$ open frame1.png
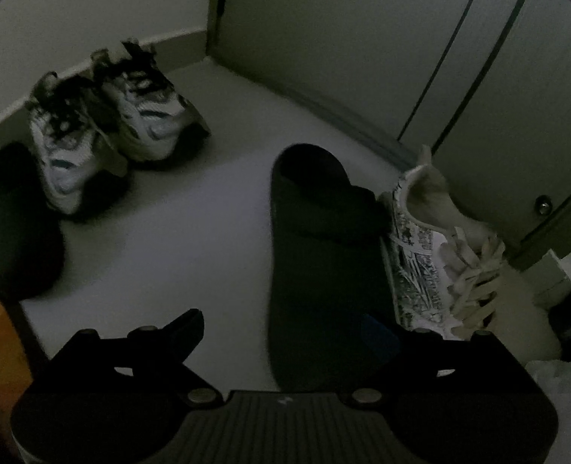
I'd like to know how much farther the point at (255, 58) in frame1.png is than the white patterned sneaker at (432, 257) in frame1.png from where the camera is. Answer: The point at (255, 58) in frame1.png is farther by 240 mm.
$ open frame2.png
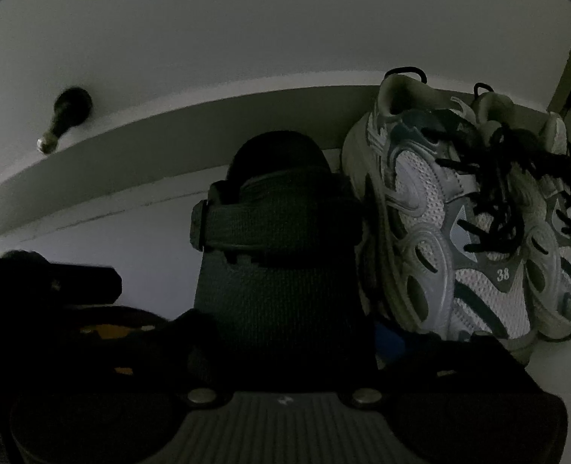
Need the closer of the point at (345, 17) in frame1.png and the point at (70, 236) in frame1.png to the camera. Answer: The point at (70, 236) in frame1.png, I think.
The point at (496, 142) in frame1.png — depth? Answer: 273 mm or so.
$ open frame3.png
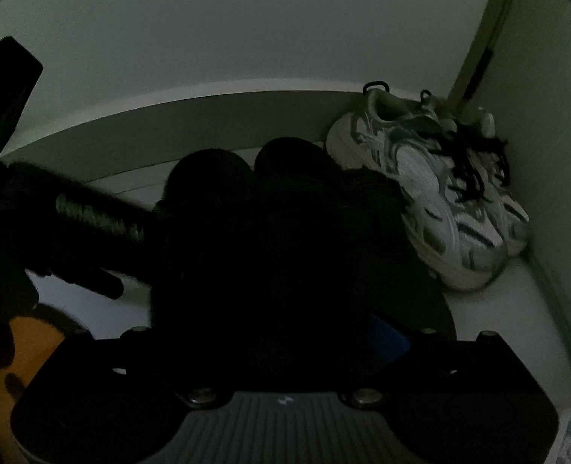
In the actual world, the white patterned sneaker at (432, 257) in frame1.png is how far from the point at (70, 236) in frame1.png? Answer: Around 377 mm, point to point.
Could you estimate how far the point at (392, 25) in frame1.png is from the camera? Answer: Around 270 mm.
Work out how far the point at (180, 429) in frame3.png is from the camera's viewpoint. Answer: 43 mm from the camera.
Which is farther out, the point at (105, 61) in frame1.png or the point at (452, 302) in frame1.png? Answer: The point at (105, 61) in frame1.png sits farther back.
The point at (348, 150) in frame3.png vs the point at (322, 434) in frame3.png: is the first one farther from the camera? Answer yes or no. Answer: Yes.
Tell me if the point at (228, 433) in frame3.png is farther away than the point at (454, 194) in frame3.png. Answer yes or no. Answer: No.
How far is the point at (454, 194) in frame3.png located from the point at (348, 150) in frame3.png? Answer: Roughly 125 mm.
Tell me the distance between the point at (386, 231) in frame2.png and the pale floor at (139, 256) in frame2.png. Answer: The distance is about 231 mm.
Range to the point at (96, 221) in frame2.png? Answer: I'd estimate 252 mm.
